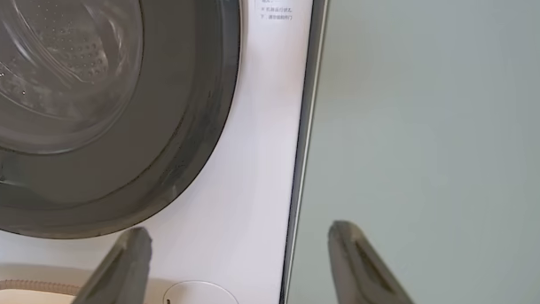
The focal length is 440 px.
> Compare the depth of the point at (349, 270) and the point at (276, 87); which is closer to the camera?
the point at (349, 270)
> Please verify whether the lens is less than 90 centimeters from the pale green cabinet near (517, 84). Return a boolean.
true
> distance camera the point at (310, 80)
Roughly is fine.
around 44 centimeters
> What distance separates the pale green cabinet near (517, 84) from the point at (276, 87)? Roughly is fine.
around 23 centimeters
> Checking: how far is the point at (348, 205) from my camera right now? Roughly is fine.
around 51 centimeters
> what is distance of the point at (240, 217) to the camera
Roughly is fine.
around 53 centimeters
